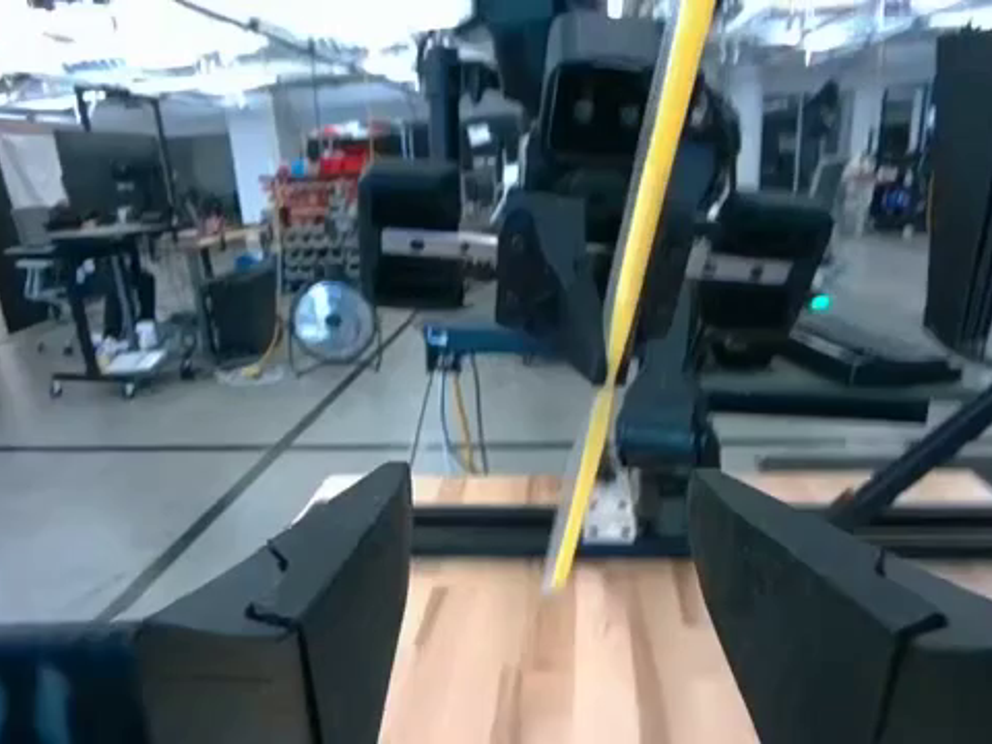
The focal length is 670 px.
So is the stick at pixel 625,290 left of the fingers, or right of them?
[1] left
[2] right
2

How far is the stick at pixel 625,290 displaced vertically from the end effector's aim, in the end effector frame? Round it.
1 cm up

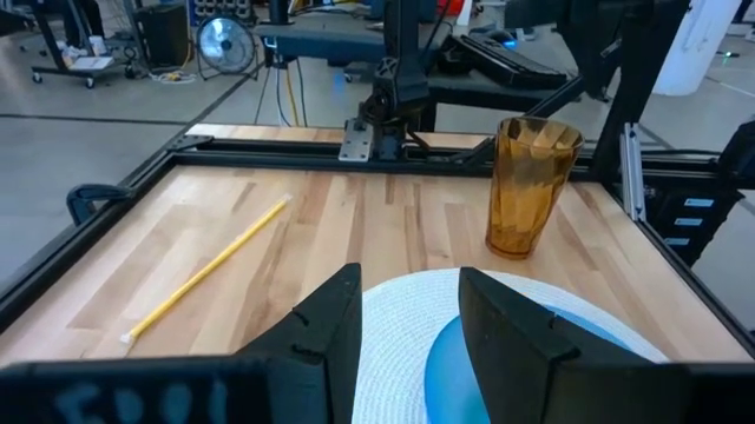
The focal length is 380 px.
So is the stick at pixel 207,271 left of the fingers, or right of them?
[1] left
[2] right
1

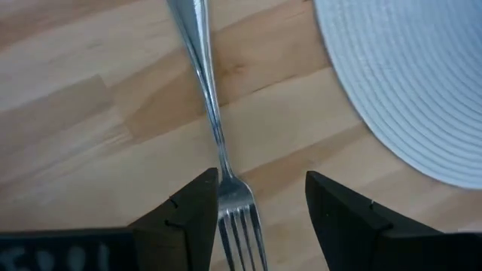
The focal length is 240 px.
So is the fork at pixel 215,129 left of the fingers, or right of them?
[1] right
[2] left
2

